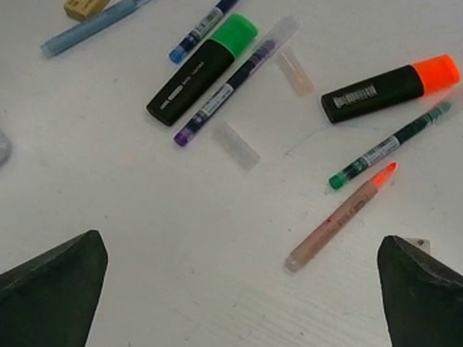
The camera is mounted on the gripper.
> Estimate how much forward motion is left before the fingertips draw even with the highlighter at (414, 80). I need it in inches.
8.8 inches.
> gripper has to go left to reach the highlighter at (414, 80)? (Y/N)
N.
